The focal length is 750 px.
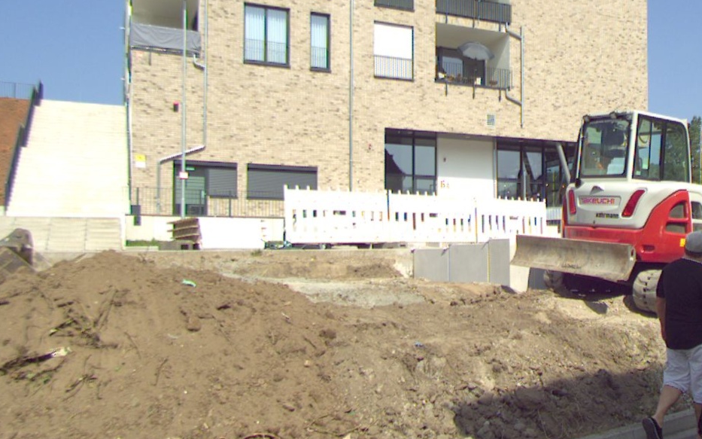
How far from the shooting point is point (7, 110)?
3762 centimetres

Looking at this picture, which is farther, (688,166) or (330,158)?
(330,158)

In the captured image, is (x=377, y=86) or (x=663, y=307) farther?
(x=377, y=86)

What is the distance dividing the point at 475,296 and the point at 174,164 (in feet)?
77.0

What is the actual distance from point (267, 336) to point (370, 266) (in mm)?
5894

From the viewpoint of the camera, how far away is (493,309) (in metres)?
8.03

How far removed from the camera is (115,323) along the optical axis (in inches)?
230

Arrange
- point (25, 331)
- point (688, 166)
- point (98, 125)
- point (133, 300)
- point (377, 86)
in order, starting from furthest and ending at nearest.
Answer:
point (98, 125) > point (377, 86) > point (688, 166) > point (133, 300) > point (25, 331)

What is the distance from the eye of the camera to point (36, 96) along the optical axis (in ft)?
132

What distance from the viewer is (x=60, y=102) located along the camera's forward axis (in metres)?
41.0

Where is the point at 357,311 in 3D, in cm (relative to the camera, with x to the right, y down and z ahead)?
(9, 88, 752)

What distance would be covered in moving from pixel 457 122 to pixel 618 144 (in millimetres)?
24728

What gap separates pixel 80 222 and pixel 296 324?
67.3 feet

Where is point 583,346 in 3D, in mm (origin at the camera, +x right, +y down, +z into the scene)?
(2267, 1190, 7043)

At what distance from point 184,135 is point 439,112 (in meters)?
11.1

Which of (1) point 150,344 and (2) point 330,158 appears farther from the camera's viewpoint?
(2) point 330,158

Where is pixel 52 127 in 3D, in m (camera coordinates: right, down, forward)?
(-13.27, -3.97, 36.26)

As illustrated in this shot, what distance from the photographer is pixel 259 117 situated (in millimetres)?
31719

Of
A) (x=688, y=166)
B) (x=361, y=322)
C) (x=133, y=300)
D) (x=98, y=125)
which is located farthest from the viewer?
(x=98, y=125)

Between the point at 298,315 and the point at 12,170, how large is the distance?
89.1 feet

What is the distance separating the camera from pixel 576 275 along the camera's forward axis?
399 inches

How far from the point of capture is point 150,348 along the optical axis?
5783 millimetres

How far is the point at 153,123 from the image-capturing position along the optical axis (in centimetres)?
3052
